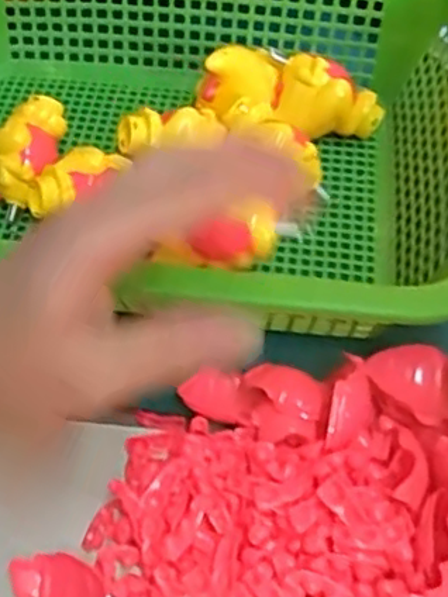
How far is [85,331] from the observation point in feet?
0.823

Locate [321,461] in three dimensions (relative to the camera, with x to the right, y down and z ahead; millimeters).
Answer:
(42, 71, 361)

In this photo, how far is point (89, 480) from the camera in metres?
0.392

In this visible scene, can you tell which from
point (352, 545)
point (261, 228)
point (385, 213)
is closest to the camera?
point (352, 545)

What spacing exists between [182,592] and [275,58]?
321 millimetres

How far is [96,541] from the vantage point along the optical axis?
37.0 cm

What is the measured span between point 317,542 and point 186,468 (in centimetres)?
6.7

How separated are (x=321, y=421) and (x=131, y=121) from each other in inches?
7.98

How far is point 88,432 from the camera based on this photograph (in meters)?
0.401

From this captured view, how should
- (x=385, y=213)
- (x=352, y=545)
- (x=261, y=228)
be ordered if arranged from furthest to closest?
1. (x=385, y=213)
2. (x=261, y=228)
3. (x=352, y=545)

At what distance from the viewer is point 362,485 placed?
0.357 m

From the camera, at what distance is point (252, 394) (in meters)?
0.388

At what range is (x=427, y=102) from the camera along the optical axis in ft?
1.536

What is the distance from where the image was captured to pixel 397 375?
38.8 cm

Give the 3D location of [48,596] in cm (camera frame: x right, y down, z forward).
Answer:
(-7.5, 12.6, 34.4)

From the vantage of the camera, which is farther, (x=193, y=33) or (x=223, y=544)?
(x=193, y=33)

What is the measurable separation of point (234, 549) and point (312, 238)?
0.189m

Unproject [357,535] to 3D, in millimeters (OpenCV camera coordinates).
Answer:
(54, 97, 341)

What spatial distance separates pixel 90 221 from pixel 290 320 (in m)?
0.202

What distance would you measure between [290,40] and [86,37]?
0.141 m

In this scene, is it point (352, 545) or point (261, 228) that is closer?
point (352, 545)

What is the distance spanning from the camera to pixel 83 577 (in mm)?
348
